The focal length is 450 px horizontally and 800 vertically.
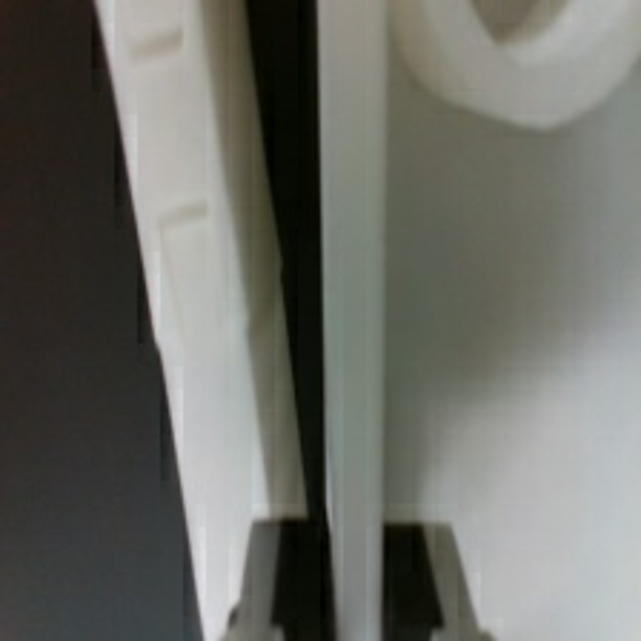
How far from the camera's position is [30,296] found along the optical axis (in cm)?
13.5

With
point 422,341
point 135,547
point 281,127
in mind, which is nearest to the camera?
point 422,341

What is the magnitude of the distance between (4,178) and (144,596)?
0.08 meters

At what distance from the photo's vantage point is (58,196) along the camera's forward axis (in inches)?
5.06

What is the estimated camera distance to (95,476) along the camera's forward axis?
142 millimetres

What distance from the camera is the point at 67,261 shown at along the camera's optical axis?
131 millimetres

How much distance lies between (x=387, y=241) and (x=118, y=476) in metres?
0.10

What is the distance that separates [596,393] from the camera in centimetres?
8.8

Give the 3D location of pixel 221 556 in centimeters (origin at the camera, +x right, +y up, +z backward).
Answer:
(-2.5, -3.2, -10.7)

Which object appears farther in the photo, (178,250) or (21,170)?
(21,170)

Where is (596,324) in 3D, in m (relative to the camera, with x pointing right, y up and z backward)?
(0.051, -0.001, -0.086)

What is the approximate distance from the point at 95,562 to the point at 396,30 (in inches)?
5.24

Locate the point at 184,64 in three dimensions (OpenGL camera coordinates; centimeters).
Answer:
(-2.8, 2.8, -8.9)

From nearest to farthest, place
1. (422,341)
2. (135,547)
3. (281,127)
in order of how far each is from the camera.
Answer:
1. (422,341)
2. (281,127)
3. (135,547)

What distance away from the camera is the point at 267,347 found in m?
0.11

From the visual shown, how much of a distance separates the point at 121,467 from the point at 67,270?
0.121 ft

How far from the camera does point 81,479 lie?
14.3 centimetres

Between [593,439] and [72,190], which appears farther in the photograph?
[72,190]

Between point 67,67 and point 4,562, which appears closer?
point 67,67

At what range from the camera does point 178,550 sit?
142 mm

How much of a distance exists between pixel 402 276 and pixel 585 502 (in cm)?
4.5

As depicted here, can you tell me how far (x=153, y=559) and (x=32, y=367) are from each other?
0.163 ft

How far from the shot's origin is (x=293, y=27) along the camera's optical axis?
0.368ft
